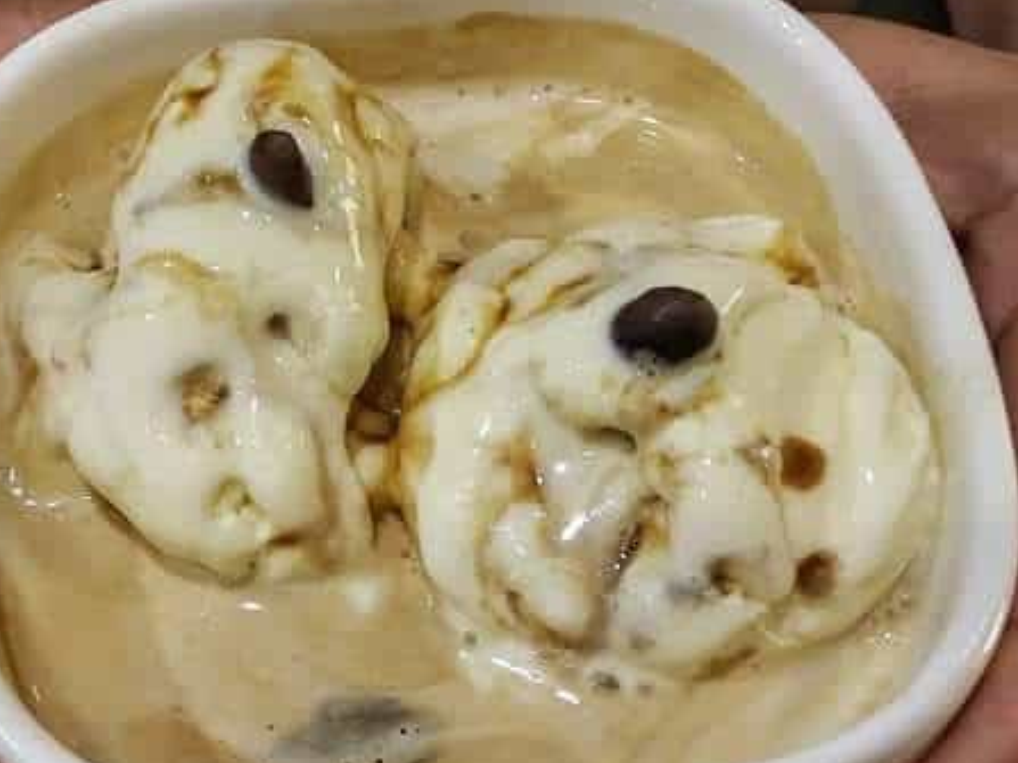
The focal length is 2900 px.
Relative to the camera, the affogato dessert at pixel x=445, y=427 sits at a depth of 13.2 inches.
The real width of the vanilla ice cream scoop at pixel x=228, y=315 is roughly 1.7 inches.
